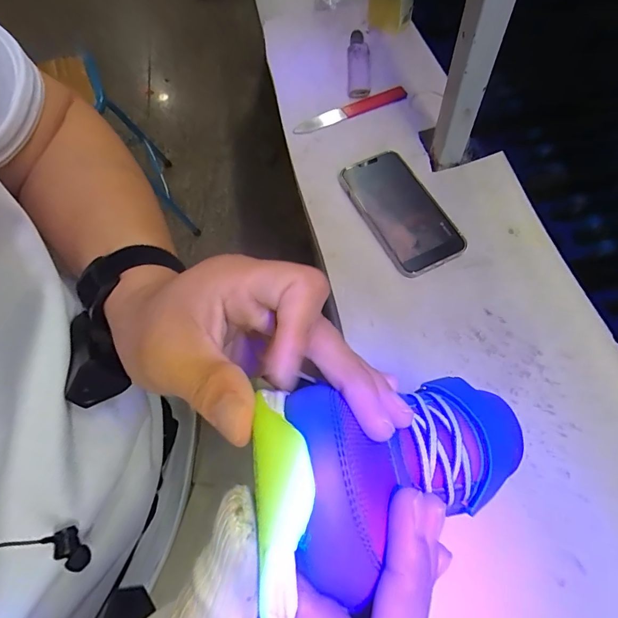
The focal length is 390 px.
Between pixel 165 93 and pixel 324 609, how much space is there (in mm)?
2070

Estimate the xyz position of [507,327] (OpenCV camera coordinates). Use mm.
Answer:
(196, 16, 368)

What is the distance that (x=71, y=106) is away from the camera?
305 millimetres

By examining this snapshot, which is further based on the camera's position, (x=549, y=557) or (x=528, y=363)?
(x=528, y=363)

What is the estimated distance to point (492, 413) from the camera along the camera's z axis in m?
0.225

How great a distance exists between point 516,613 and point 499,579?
0.070 feet

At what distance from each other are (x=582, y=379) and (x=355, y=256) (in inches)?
9.67

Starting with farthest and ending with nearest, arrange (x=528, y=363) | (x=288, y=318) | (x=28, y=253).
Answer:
1. (x=528, y=363)
2. (x=28, y=253)
3. (x=288, y=318)

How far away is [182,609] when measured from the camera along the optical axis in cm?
14.3

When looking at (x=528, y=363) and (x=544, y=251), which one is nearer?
(x=528, y=363)

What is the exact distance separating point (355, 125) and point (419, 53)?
172mm

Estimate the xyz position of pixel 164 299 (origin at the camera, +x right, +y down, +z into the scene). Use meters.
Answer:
(-0.068, -0.006, 0.192)

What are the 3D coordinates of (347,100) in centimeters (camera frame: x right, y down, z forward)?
(5.7, -29.8, 51.8)

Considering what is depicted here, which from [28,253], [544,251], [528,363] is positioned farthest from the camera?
[544,251]

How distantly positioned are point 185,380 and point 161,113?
186.0cm

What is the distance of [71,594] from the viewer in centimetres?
27.6

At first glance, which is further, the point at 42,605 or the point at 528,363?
the point at 528,363

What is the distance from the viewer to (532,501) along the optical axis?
31.4 cm

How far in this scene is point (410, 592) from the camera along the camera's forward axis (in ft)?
0.451

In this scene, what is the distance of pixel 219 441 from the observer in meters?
0.409

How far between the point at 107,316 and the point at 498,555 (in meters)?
0.330

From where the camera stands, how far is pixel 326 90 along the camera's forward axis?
1.720 ft

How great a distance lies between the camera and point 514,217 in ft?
1.334
